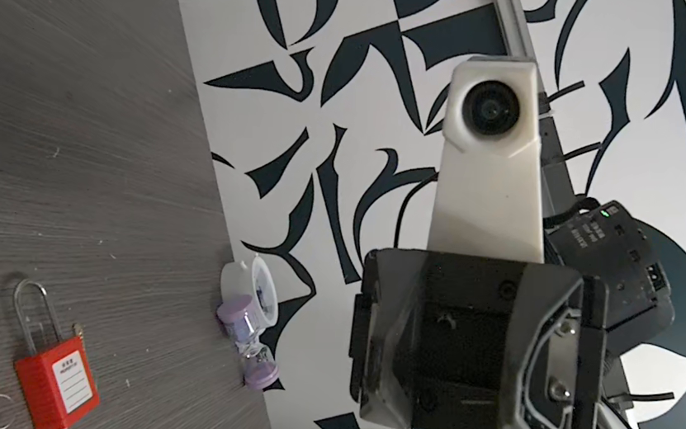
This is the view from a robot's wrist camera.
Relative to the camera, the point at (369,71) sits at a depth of 805 millimeters.
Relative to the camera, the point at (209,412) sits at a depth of 560 millimeters.
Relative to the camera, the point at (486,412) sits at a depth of 207 millimeters.
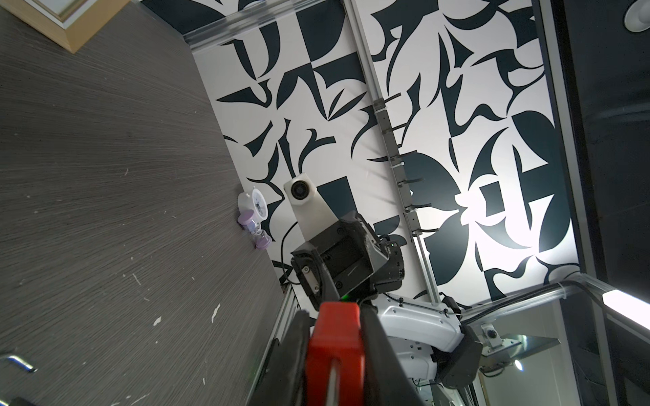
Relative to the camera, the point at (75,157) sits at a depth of 254 millimeters.
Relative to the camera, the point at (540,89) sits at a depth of 656 millimeters.
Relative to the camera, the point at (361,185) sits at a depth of 705 millimeters.
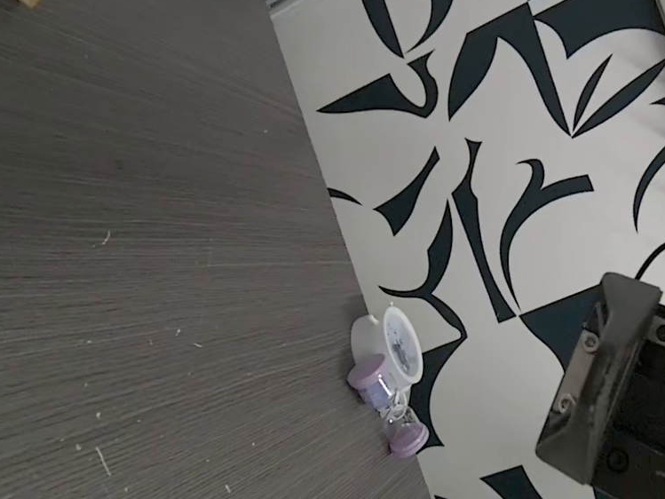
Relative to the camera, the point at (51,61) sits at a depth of 466 millimeters.
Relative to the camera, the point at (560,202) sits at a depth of 669 millimeters.
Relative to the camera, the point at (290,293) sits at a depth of 595 millimeters.
